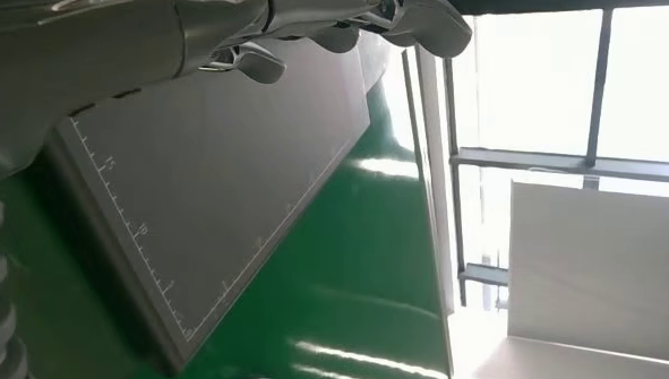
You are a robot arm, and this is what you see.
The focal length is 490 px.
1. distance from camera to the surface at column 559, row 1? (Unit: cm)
~39.7 cm.
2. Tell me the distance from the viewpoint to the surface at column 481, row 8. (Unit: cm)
~42.7 cm.
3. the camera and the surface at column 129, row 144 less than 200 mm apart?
No.
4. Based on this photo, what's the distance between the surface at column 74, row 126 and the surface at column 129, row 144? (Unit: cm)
~3.8 cm.
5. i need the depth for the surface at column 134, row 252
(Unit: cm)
~32.0 cm.
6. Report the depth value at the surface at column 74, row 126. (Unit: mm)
~274 mm.
